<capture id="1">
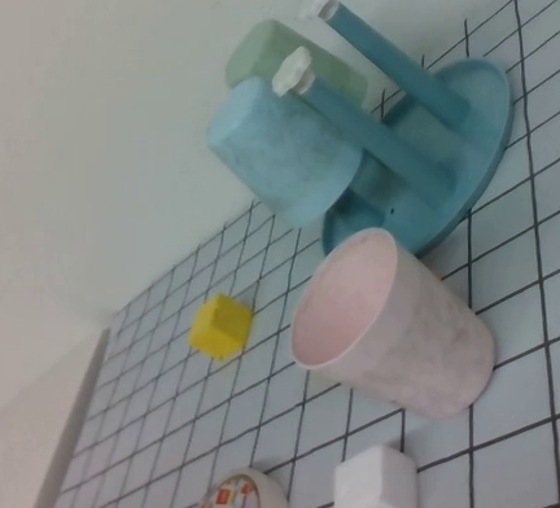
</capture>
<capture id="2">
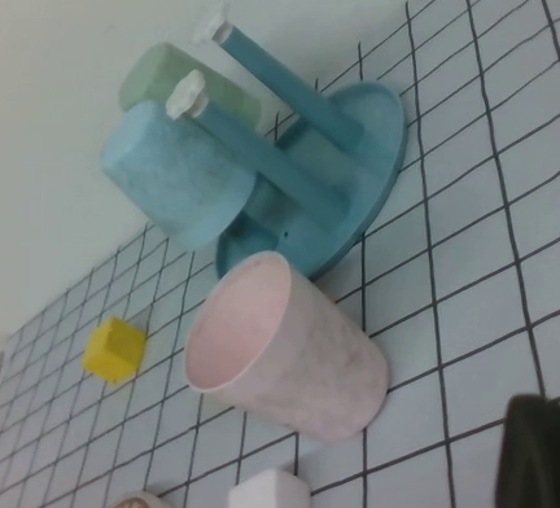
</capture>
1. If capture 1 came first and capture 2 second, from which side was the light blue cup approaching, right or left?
Right.
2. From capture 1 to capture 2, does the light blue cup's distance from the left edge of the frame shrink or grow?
Shrink.
